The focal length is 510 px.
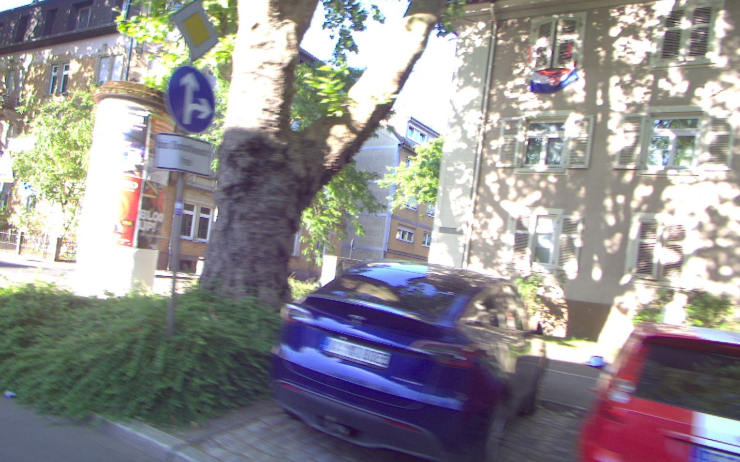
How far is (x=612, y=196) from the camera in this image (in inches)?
610

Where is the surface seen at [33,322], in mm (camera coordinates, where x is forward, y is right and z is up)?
(5324, -3753, -972)

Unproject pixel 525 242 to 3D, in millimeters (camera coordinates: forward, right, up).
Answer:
(16309, 4760, -370)

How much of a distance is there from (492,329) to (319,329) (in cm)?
147

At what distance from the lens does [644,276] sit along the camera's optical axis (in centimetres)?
1477

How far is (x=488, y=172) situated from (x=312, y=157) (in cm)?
1124

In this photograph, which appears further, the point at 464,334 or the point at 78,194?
the point at 78,194

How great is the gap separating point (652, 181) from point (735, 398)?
13.5 meters

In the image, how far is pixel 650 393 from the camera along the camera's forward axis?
10.6 ft

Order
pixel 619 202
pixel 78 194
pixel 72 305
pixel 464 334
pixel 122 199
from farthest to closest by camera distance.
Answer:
pixel 78 194, pixel 619 202, pixel 122 199, pixel 72 305, pixel 464 334

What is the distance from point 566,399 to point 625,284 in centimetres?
879

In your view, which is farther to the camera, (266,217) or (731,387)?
(266,217)

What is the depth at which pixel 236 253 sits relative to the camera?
6154mm

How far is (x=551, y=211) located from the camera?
16113 millimetres

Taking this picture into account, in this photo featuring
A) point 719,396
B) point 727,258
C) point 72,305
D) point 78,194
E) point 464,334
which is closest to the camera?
point 719,396

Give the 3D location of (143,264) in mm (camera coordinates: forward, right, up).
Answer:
(9096, -4201, -586)

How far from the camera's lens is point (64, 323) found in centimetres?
536

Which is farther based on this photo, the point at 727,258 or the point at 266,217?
the point at 727,258

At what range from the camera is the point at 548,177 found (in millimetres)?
16294

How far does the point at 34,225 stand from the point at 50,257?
331 centimetres

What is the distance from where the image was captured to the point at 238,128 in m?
6.28

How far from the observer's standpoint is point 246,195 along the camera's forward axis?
246 inches

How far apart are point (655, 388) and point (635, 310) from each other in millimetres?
12994
